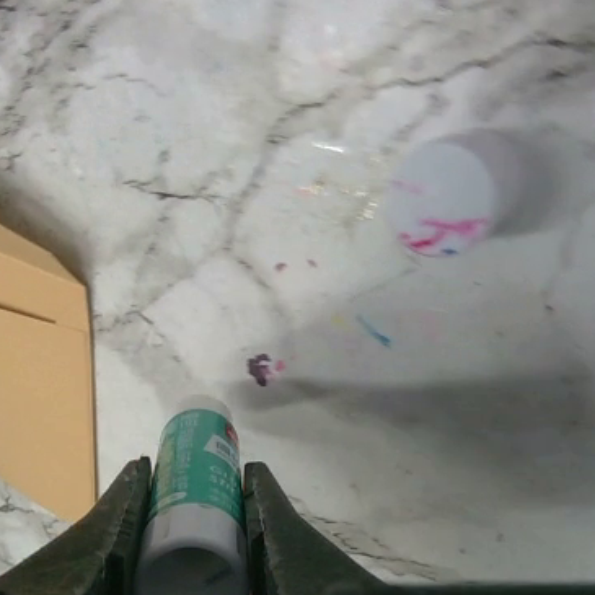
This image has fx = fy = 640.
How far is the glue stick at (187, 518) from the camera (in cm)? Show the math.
Physical size ≈ 1.7 cm
Edge pixels: (147, 518), (243, 518)
Apparent size = 243 − 147 = 96 px
Depth = focal length × physical size ÷ apparent size = 640 × 1.7 ÷ 96 = 11.3 cm
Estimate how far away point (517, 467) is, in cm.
14.4
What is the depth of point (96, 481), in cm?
24.4
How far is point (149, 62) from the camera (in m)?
0.155
